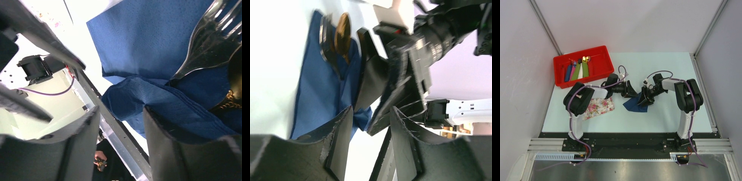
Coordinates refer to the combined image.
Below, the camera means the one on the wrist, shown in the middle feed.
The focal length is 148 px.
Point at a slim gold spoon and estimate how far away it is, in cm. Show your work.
Position in the image: (342, 32)
Edge pixels: (342, 14), (342, 56)
Span in the image = 56 - 14 = 42 px
Real span: about 5.3 cm
Depth = focal length * real span / span in the image = 148 * 5.3 / 42 = 18.7 cm
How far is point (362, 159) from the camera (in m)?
0.283
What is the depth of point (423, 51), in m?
0.147
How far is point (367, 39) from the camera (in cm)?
18.4
